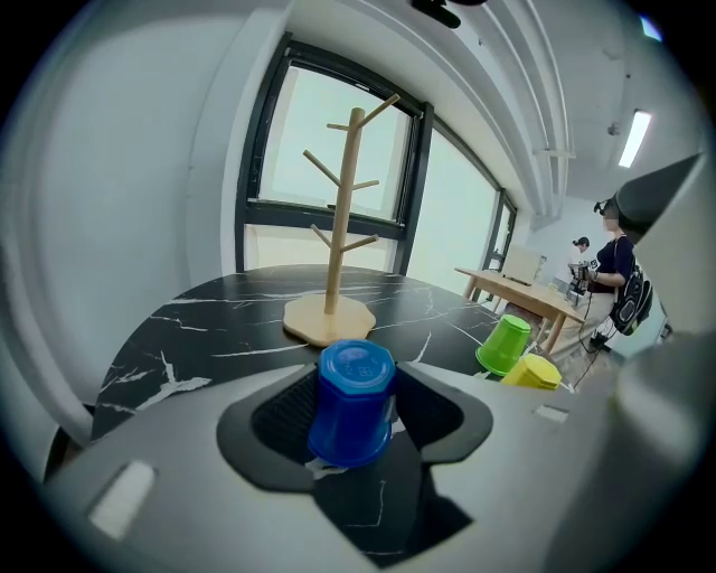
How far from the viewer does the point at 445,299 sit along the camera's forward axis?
1.524 ft

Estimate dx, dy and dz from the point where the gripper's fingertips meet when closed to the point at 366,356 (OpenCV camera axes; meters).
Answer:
(-0.002, -0.004, -0.003)

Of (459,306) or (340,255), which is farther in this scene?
(459,306)

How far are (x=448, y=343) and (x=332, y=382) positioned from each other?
0.238 m

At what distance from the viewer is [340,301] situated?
333mm

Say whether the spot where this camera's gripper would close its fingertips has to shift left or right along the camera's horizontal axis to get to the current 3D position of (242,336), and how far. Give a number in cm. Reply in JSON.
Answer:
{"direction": "left", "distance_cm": 16.7}

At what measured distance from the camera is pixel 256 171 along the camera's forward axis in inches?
21.12

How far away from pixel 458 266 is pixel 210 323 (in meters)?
1.973

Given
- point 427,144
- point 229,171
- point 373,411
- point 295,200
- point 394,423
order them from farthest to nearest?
point 427,144
point 295,200
point 229,171
point 394,423
point 373,411

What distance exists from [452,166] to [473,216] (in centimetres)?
65.8

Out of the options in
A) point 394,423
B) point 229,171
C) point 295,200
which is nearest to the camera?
point 394,423

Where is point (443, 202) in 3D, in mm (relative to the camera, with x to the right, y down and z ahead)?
(696, -640, 1200)

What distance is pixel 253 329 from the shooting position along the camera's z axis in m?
0.221

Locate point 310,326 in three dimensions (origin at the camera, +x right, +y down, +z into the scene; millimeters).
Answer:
(-69, 66, 240)

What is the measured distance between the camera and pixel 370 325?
10.59 inches

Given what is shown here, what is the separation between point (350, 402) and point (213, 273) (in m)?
0.475

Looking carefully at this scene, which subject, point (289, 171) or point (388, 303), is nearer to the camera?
point (388, 303)

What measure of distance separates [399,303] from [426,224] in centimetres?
101.7

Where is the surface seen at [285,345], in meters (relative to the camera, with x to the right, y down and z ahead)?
(-0.094, 0.084, 0.205)

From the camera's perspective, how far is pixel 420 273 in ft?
4.367

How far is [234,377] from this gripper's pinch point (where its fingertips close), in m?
0.147

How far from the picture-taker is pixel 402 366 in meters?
0.099

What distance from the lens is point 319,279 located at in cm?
47.6

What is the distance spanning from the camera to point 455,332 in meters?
0.289

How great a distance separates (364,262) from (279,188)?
2.016 feet

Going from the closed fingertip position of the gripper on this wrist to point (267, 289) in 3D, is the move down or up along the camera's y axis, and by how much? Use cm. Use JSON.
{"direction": "up", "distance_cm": 3.6}
